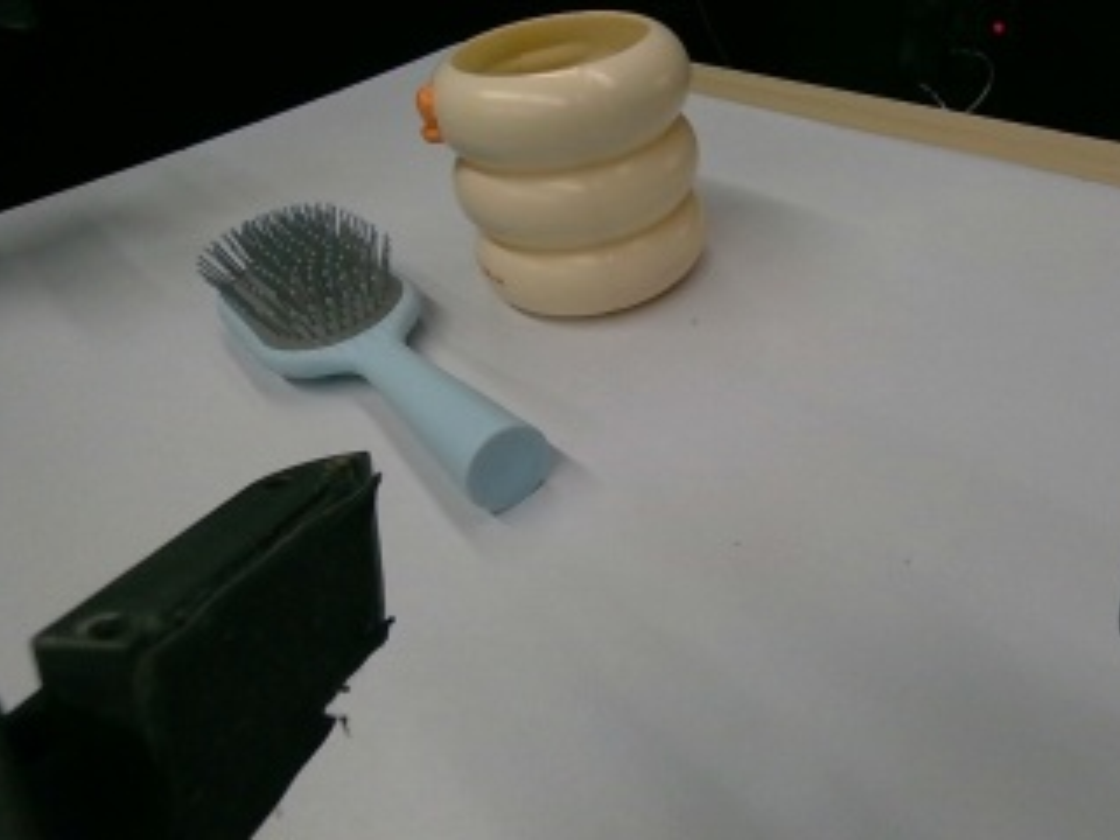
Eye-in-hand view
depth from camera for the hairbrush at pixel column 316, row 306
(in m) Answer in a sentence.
From the viewpoint of this photo, the hairbrush at pixel column 316, row 306 is 0.309 meters away.

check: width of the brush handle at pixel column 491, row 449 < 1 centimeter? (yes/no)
no

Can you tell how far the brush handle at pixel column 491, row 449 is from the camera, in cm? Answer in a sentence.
In camera coordinates, the brush handle at pixel column 491, row 449 has a depth of 23.3 centimeters.

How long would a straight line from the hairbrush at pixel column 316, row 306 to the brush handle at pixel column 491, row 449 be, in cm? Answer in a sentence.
A string stretched from the hairbrush at pixel column 316, row 306 to the brush handle at pixel column 491, row 449 would measure 13.0 centimeters.

